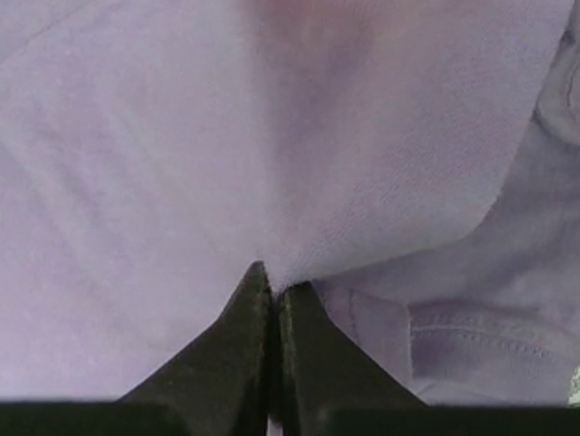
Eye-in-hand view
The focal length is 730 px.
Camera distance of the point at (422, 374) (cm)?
18.4
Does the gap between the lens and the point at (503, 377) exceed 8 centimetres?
yes
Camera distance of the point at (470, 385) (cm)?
19.1
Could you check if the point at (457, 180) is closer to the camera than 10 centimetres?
no
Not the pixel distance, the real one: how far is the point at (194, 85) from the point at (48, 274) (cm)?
9.4
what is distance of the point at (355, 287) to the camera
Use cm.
15.5
